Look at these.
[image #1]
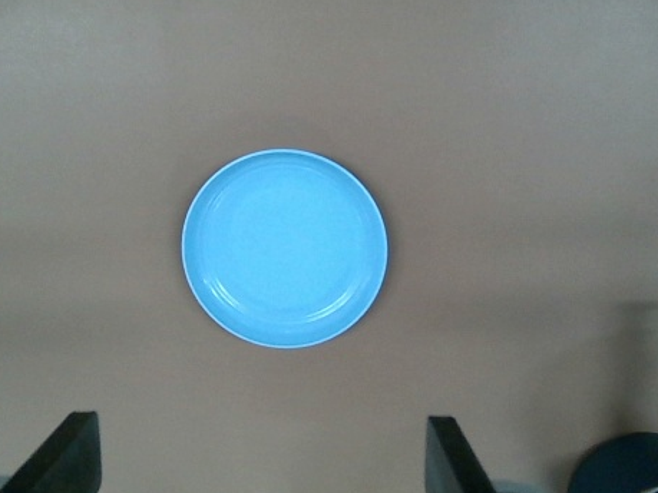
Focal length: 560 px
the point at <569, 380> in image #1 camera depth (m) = 0.598
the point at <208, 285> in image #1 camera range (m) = 0.557
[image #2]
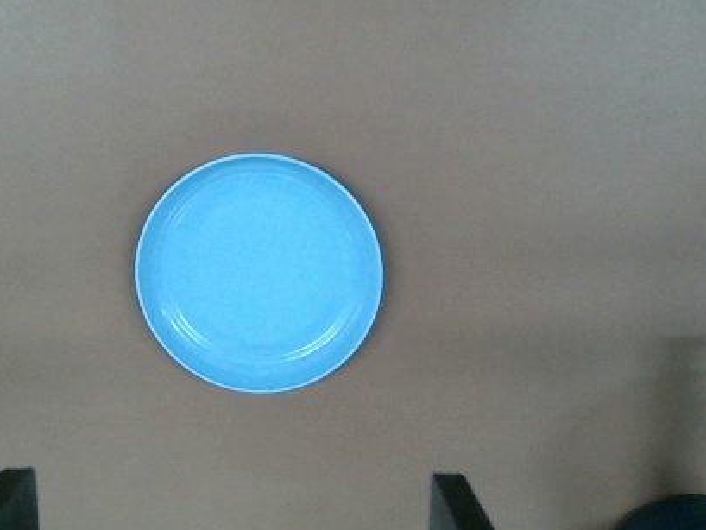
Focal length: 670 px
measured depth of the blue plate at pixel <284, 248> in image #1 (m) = 0.554
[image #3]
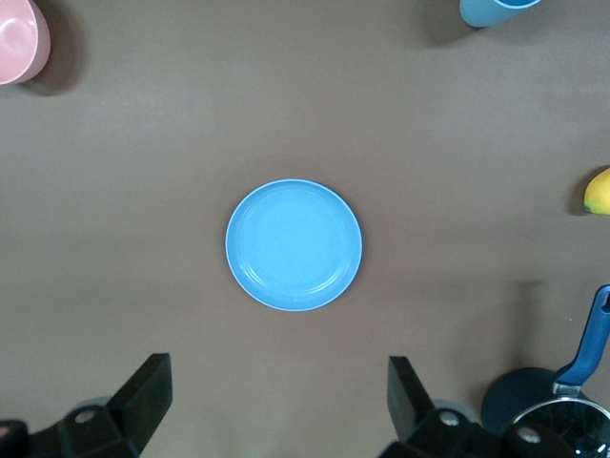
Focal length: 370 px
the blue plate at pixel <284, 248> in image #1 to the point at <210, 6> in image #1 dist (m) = 0.240
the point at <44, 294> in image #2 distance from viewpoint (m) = 0.550
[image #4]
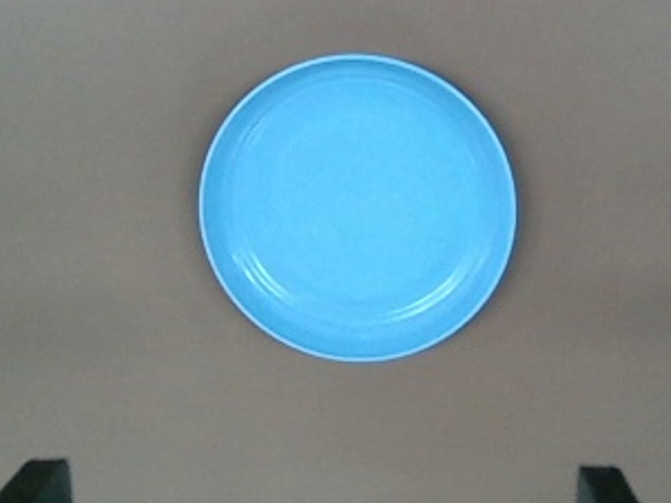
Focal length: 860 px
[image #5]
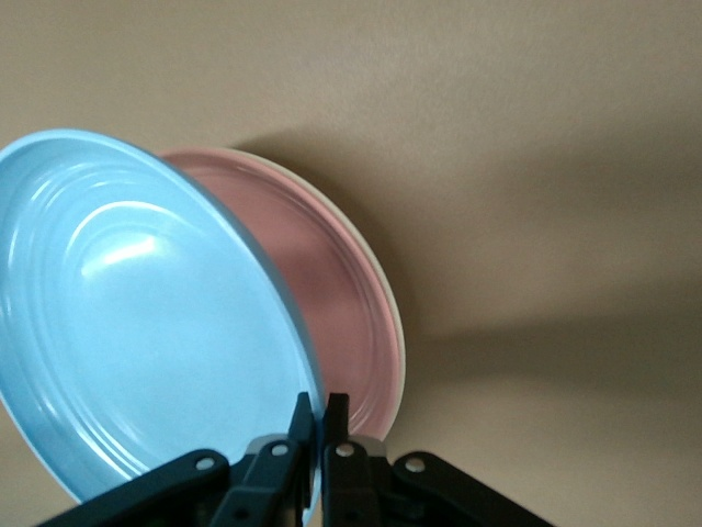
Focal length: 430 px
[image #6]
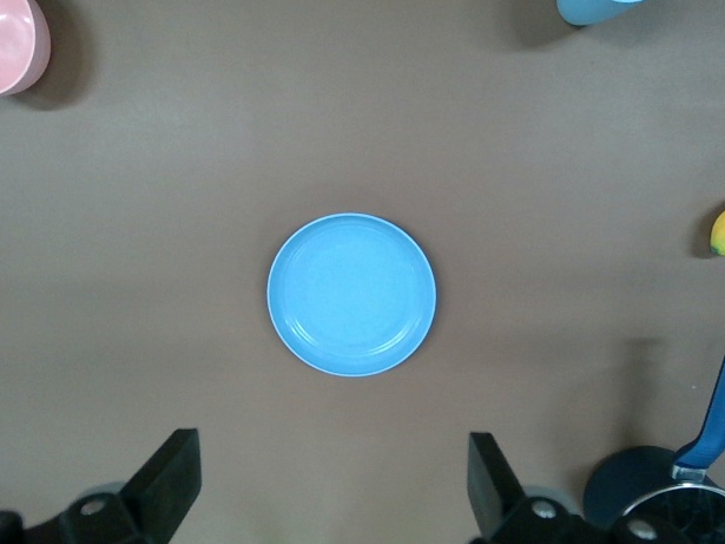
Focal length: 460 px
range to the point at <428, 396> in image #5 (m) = 0.232
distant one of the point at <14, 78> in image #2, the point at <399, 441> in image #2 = point at <399, 441> in image #2
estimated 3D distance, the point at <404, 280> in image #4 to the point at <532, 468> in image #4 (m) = 0.168
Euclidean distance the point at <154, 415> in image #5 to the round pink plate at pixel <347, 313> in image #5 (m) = 0.106
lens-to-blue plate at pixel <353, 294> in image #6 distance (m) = 0.556
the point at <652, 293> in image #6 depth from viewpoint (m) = 0.543
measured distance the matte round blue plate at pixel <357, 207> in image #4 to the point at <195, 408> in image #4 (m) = 0.189
